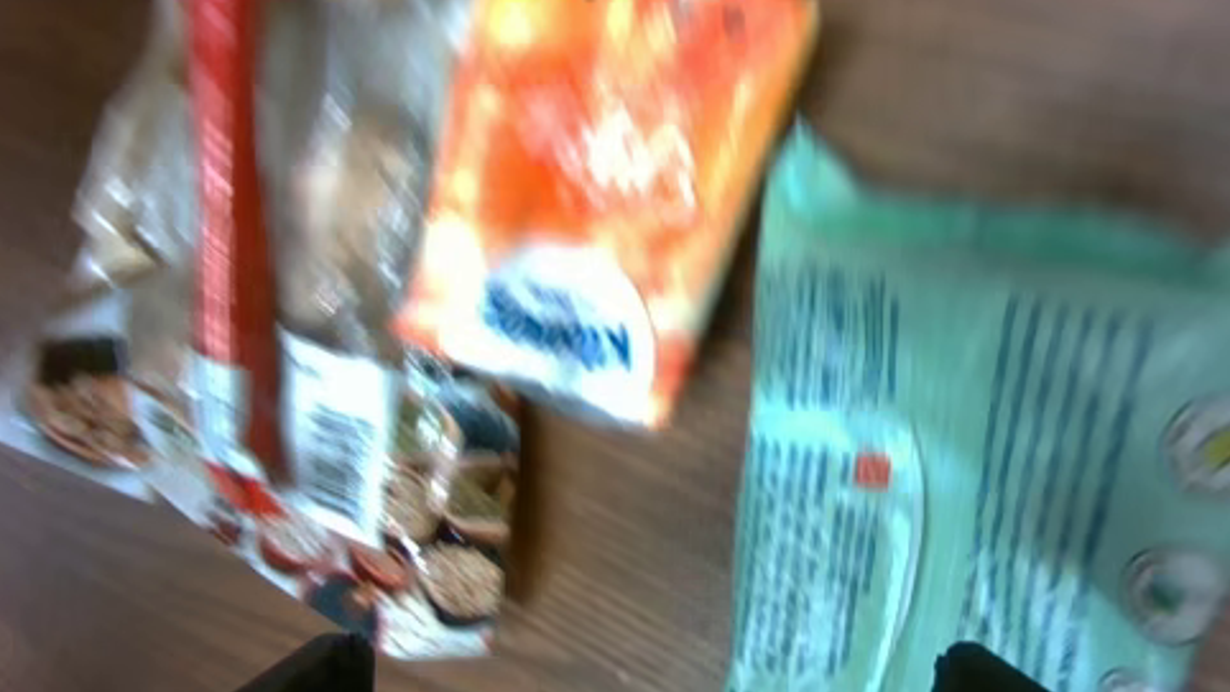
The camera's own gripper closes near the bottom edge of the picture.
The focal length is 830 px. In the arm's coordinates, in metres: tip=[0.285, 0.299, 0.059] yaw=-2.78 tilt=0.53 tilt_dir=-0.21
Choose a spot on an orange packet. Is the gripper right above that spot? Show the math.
Orange packet: pixel (626, 75)
Where the gripper would land: (780, 553)
Error right in the picture ≈ -0.026 m
Error up in the picture ≈ 0.076 m
Picture right, in the arm's axes = (cos(yaw), sin(yaw)) = (cos(-2.78), sin(-2.78)) = (-0.935, -0.354)
Picture up, in the arm's axes = (-sin(yaw), cos(yaw)) = (0.354, -0.935)
Move = error right × picture right + error up × picture up = -0.026 × (-0.935, -0.354) + 0.076 × (0.354, -0.935) = (0.051, -0.062) m
New position = tip + move = (0.285, 0.299) + (0.051, -0.062) = (0.336, 0.237) m
Length of the move = √(0.051² + (-0.062)²) = 0.080 m
Lined up (within 0.02 m)? 0.080 ≥ 0.02, so no
